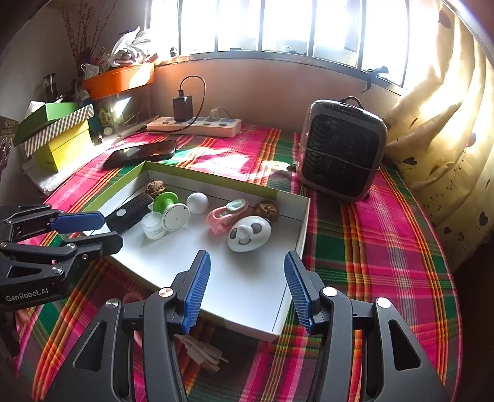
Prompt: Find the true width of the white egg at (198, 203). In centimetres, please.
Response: Something like 2.6 centimetres.

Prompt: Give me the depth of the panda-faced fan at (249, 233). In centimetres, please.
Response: 17.6 centimetres from the camera.

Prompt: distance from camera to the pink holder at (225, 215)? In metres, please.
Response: I'd estimate 0.196 metres.

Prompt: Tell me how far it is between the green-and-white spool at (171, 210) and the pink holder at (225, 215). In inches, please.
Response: approx 2.2 inches

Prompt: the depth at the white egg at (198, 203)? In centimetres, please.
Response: 21.2 centimetres or so.

